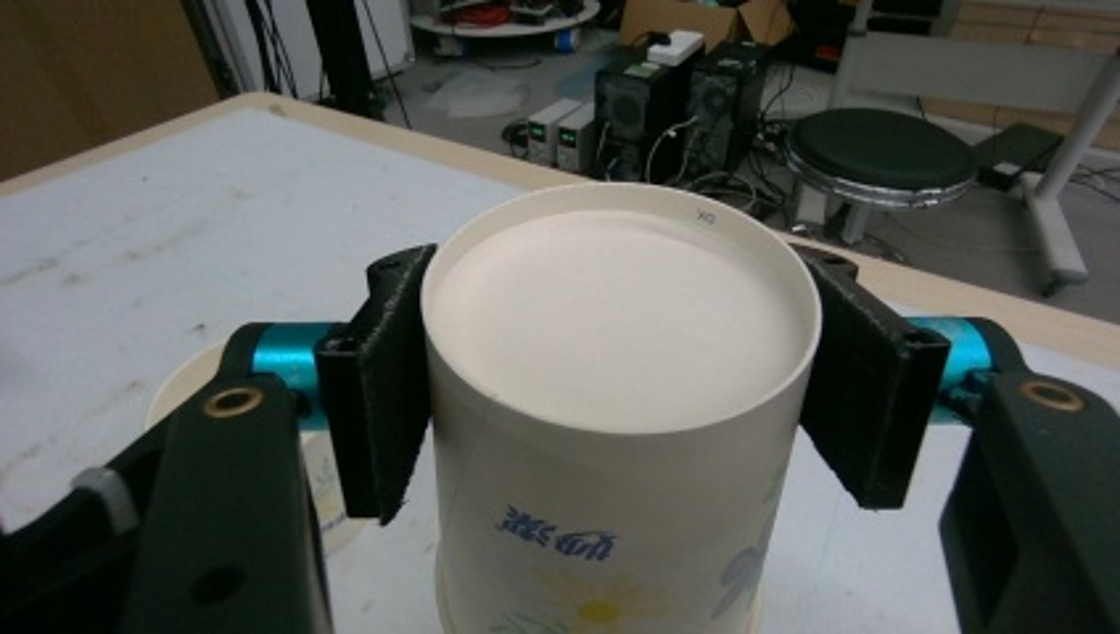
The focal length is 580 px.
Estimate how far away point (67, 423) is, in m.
0.301
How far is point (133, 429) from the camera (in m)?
0.298
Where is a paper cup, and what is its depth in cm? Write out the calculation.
Pixel: (624, 310)
Edge pixels: (434, 409), (799, 409)
Size in the image = 799 - 434 = 365 px
Real size: about 5.4 cm
Depth = focal length * real size / size in the image = 580 * 5.4 / 365 = 8.6 cm
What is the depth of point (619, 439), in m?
0.072
